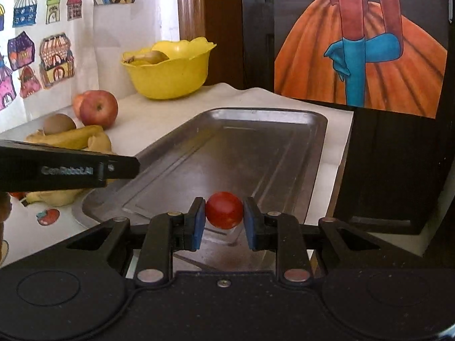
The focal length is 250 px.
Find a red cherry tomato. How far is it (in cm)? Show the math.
Location: (224, 209)
Edges: (224, 191), (224, 229)
Size in the image = 229 - 191 = 38 px
True size: about 2.1 cm
Depth = focal length * true size / size in the image = 250 * 2.1 / 38 = 13.8 cm
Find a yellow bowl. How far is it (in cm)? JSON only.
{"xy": [174, 78], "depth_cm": 48.4}
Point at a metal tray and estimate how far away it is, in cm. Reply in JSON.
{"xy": [264, 155], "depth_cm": 29.6}
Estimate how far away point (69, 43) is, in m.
0.420
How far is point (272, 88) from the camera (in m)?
0.822
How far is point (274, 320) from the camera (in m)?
0.042
